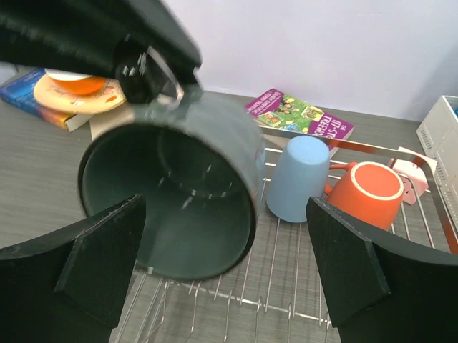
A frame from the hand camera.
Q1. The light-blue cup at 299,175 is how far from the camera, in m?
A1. about 0.335m

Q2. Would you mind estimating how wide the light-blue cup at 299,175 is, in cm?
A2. about 6.7cm

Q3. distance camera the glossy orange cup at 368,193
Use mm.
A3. about 299mm

